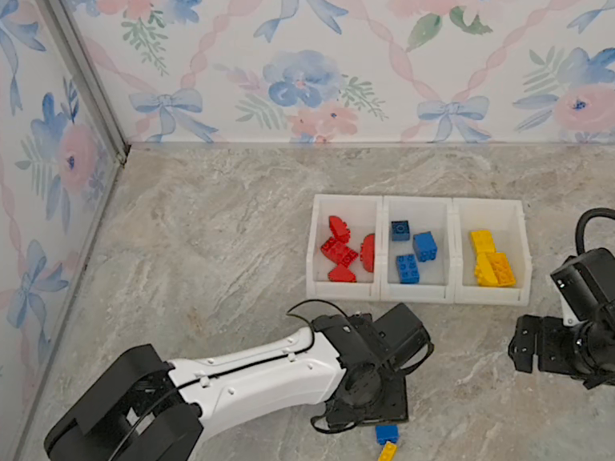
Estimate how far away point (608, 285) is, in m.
0.602
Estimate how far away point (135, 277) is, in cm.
103.6
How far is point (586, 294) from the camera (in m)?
0.616
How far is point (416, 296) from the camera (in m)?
0.977
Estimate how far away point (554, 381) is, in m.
0.922
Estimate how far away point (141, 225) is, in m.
1.108
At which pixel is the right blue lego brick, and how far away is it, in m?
(425, 243), 1.052 m
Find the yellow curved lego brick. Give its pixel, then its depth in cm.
(505, 278), 101.1 cm
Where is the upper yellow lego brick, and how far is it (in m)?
(484, 243), 1.060 m
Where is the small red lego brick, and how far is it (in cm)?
(343, 274), 103.2 cm
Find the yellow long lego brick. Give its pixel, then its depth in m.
(485, 278), 1.004 m
